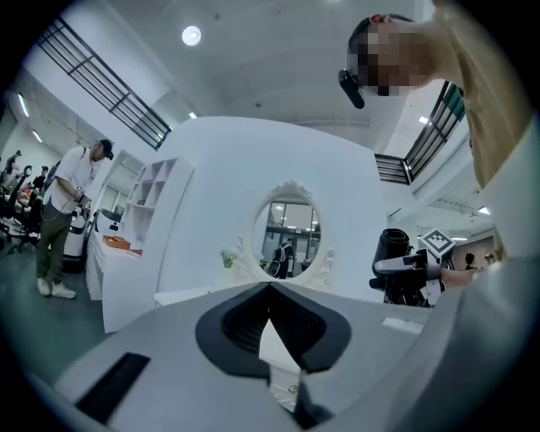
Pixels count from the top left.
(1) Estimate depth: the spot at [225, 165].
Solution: 51.5 in from the camera.
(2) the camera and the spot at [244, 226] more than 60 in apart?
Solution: No.
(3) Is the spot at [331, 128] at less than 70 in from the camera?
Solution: No.
